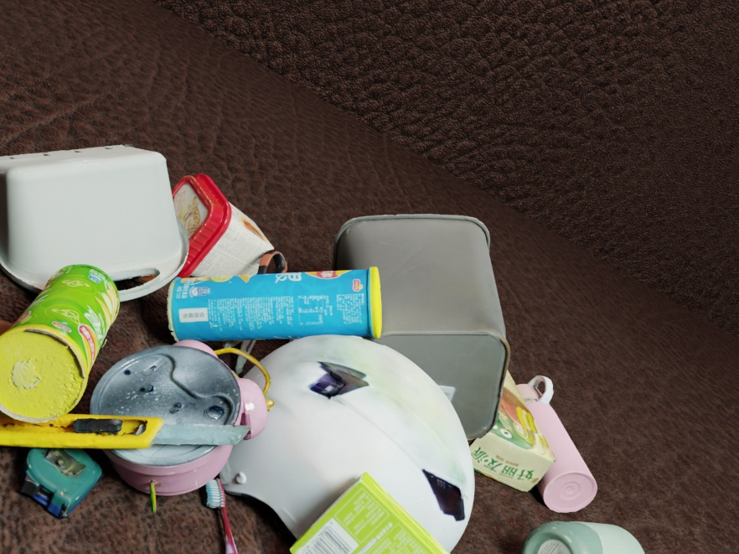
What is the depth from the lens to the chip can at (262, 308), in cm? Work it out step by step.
Opposite edges: (167, 304), (382, 300)
Real size across the view ≈ 21.8 cm
Apparent size = √((382 - 167)² + (304 - 300)²) = 215 px
Focal length ≈ 770 px
Distance = focal length · real size / apparent size = 770 · 21.8 / 215 = 78.1 cm
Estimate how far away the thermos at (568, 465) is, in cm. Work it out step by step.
Opposite edges: (522, 383), (578, 511)
Real size across the view ≈ 18.1 cm
Apparent size = √((578 - 522)² + (511 - 383)²) = 140 px
Distance = focal length · real size / apparent size = 770 · 18.1 / 140 = 99.6 cm
